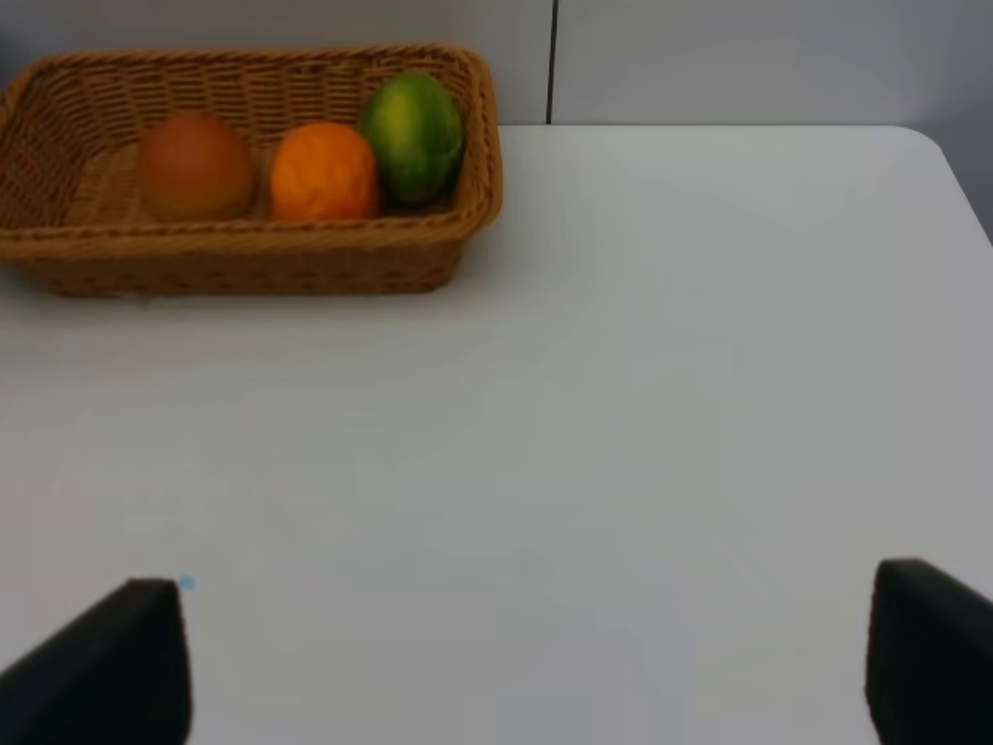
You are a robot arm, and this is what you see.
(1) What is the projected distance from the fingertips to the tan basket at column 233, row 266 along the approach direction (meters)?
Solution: 0.391 m.
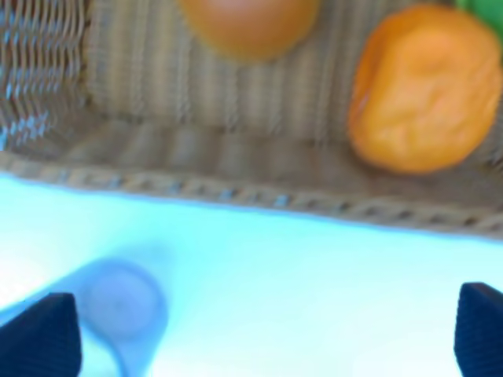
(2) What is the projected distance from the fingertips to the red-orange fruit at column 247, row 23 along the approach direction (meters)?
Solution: 0.114 m.
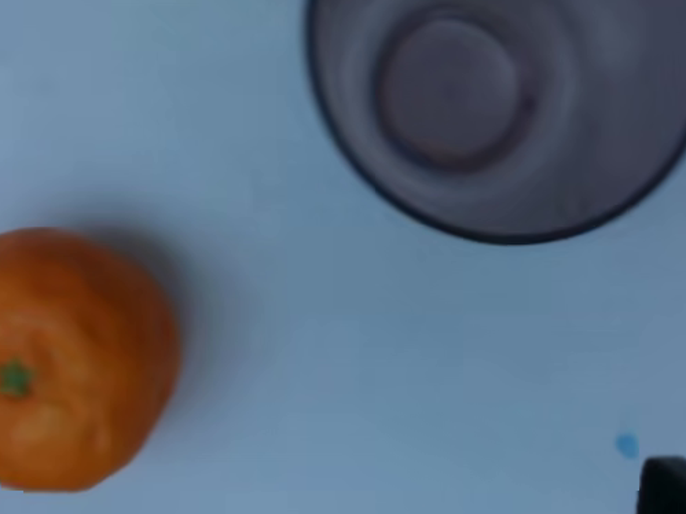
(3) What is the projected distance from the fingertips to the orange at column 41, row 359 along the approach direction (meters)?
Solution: 0.089 m.
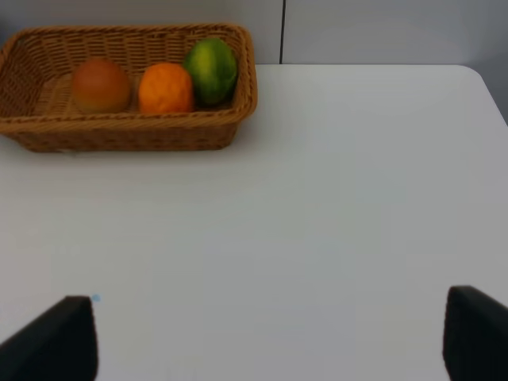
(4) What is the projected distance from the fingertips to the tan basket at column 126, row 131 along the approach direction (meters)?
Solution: 0.381 m.
